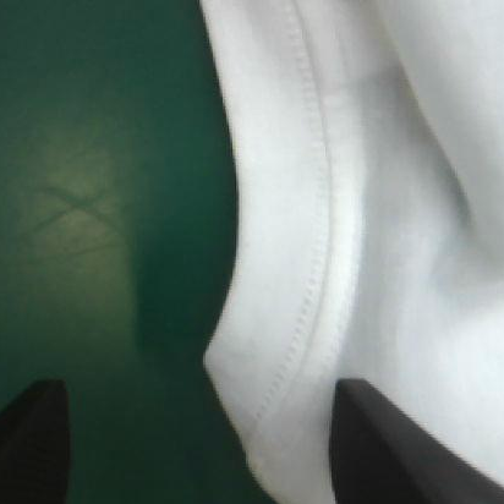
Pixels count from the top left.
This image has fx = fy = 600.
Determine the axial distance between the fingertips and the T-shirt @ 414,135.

0.8 inches

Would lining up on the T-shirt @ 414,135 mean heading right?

yes

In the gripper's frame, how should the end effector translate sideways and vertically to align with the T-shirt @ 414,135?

right by 1.6 inches / up by 2.1 inches

